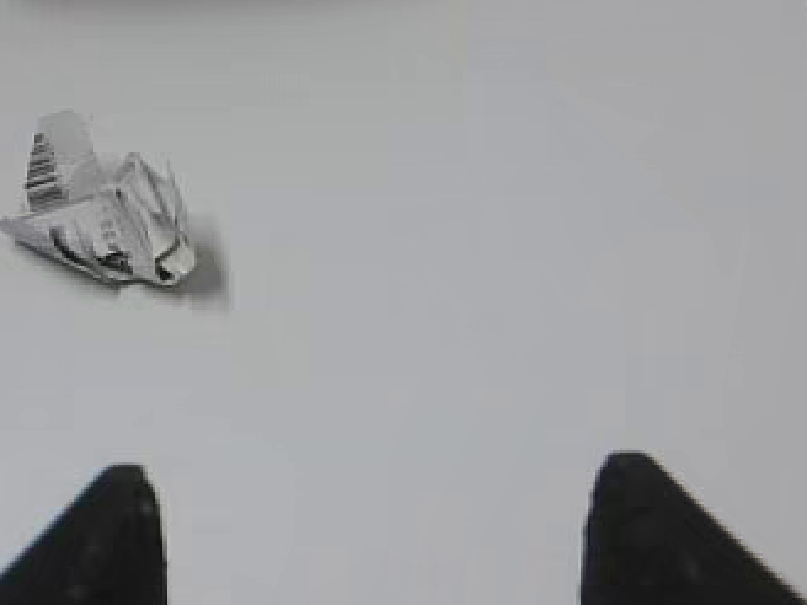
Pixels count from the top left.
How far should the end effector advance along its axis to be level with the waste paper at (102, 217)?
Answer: 30.3 centimeters.
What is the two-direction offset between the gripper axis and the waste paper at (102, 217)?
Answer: Left 9.3 centimeters; down 7.5 centimeters.
